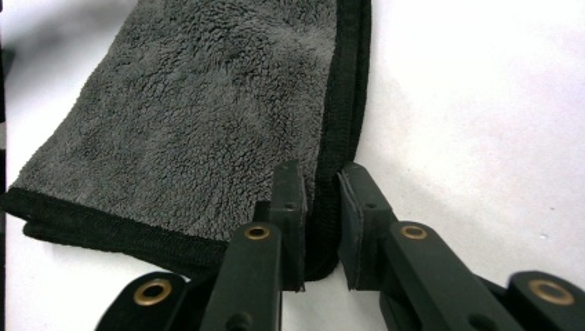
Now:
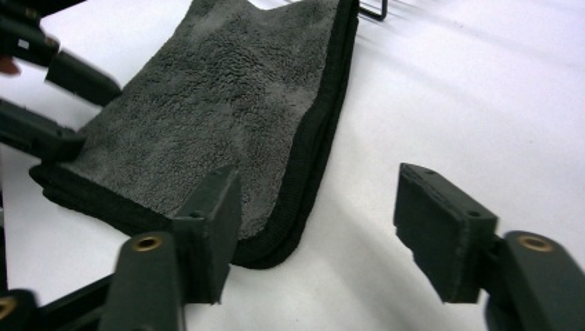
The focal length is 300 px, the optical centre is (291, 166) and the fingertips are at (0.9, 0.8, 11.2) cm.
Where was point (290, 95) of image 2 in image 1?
[303, 38]
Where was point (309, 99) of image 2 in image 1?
[329, 39]
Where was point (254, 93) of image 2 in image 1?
[256, 47]
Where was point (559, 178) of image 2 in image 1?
out of view
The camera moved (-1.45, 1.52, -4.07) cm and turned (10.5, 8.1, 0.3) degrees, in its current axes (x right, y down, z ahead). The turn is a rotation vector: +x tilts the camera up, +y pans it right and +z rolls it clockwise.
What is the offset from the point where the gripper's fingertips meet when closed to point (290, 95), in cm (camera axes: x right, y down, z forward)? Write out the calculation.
In image 1: (303, 38)
Lens distortion: small
With the camera's turn undone = (303, 38) rotated by (-10.5, -8.1, -0.3) degrees = (260, 99)
Disparity in x = 260 - 290 = -30 px
Pixels from centre = 260 - 291 = -31 px
Depth = (focal length * move right - pixels from centre * move ahead) / disparity = (300 * (-1.45) - (-31) * (-4.07)) / (-30) = (-435 - 126.17) / (-30) = -561.17 / (-30) = 18.7 cm
Right of the camera = (x - centre x) * depth / focal length = (290 - 291) * 18.7 / 300 = -0.1 cm
Down from the camera = (y - centre y) * depth / focal length = (95 - 166) * 18.7 / 300 = -4.4 cm
From the fingertips = (right, down, depth) - fingertips = (-0.1, -4.4, 18.7) - (0.9, 0.8, 11.2) = (-1.0, -5.2, 7.5) cm
Between the fingers? no
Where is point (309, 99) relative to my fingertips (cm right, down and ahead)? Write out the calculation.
In image 1: (329, 39)
Lens distortion: small
With the camera's turn undone = (329, 39) rotated by (-10.5, -8.1, -0.3) degrees = (285, 100)
Disparity in x = 285 - 309 = -24 px
Pixels from centre = 285 - 291 = -6 px
Depth = (focal length * move right - pixels from centre * move ahead) / disparity = (300 * (-1.45) - (-6) * (-4.07)) / (-24) = (-435 - 24.42) / (-24) = -459.42 / (-24) = 19.1 cm
Right of the camera = (x - centre x) * depth / focal length = (309 - 291) * 19.1 / 300 = 1.1 cm
Down from the camera = (y - centre y) * depth / focal length = (99 - 166) * 19.1 / 300 = -4.3 cm
From the fingertips = (right, down, depth) - fingertips = (1.1, -4.3, 19.1) - (0.9, 0.8, 11.2) = (0.2, -5.1, 7.9) cm
Between the fingers? no
